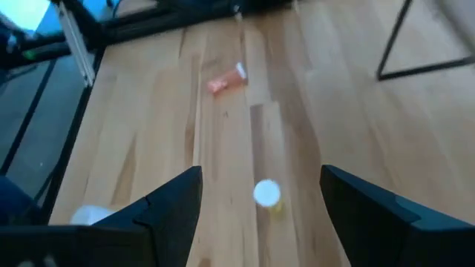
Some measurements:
Prompt: how to center the jaws on the white lid @ (x=266, y=190)? left or right, up or down, how much
Response: Right by 1.3 cm, then down by 8.2 cm

Prompt: If the hand keeps moving straight where it points, how far until the fingertips are level with the white lid @ (x=266, y=190)?
Response: 11.1 cm

